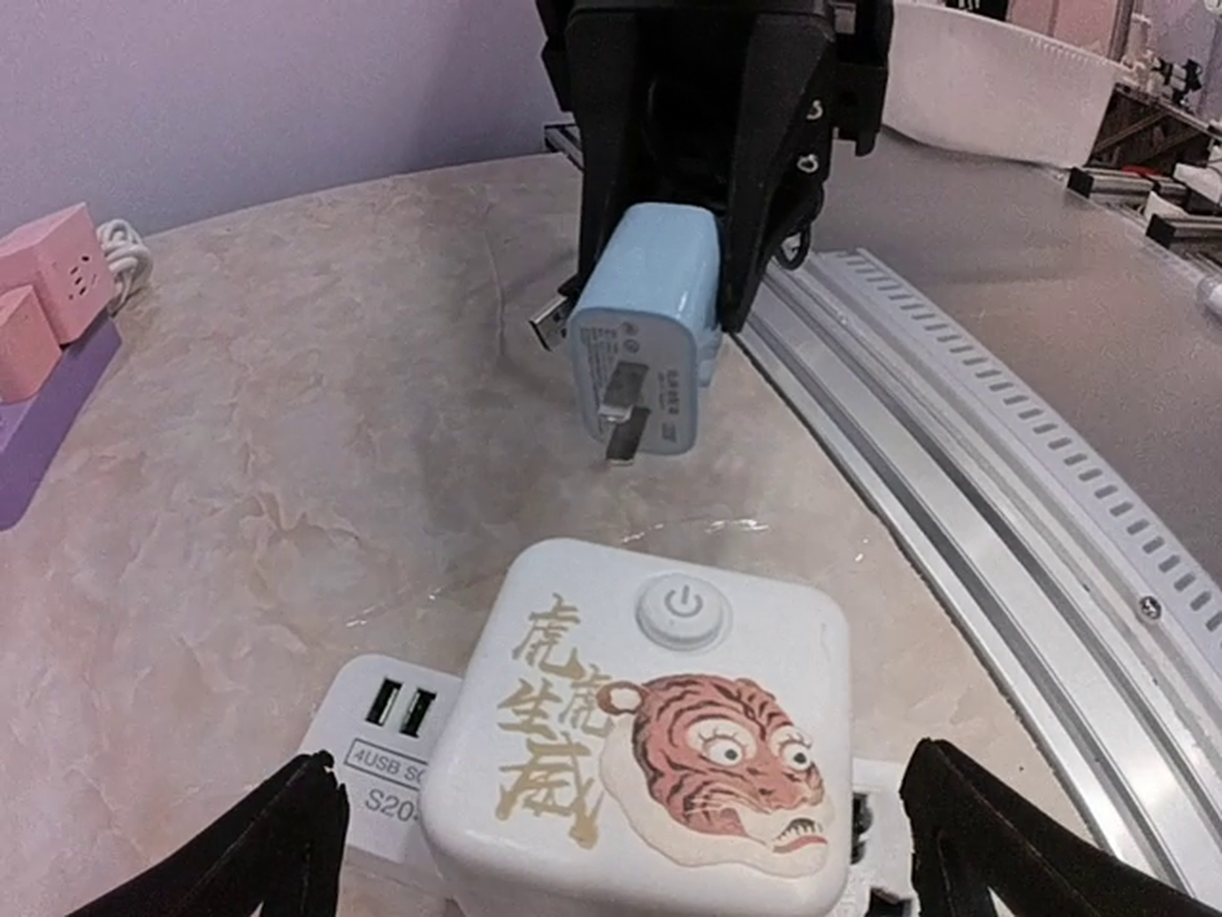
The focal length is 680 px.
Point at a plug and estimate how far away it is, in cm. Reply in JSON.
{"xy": [642, 323], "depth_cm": 12.6}
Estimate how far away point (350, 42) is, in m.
0.481
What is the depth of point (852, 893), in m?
0.115
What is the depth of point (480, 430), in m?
0.269
